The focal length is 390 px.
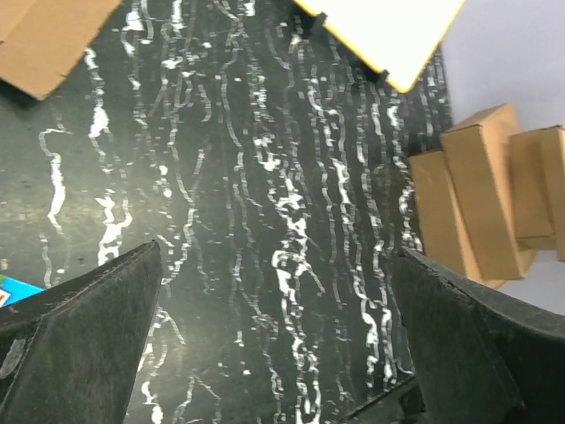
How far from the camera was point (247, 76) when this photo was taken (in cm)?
45.2

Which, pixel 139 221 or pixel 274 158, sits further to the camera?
pixel 274 158

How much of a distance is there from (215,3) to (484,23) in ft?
2.174

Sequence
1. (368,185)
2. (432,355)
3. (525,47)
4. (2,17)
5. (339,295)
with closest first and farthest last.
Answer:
(432,355)
(2,17)
(339,295)
(368,185)
(525,47)

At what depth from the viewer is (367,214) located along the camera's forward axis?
57.4cm

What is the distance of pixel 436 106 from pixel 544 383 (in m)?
0.800

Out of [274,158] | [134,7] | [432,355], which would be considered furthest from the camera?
[274,158]

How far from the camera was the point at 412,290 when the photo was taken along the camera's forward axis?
126mm

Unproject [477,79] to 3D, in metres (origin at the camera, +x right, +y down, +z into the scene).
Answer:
(0.421, -0.286, 0.838)

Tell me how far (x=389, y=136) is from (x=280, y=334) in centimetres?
37.6

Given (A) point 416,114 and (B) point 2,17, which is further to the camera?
(A) point 416,114

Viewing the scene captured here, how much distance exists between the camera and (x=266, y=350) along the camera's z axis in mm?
420

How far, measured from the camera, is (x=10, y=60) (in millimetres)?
282

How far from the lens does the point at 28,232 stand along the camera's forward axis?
0.287 meters

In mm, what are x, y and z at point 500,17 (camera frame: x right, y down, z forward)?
(455, -406, 804)

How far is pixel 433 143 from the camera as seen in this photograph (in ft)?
2.452

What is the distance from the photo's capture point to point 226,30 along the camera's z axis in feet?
1.440

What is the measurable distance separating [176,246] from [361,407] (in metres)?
0.333

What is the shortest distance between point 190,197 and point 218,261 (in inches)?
2.75

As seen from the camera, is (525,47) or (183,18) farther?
(525,47)

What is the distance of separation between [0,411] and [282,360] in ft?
1.287

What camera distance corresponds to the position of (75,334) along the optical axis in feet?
0.287

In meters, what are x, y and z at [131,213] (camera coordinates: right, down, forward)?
(-0.132, 0.001, 0.341)
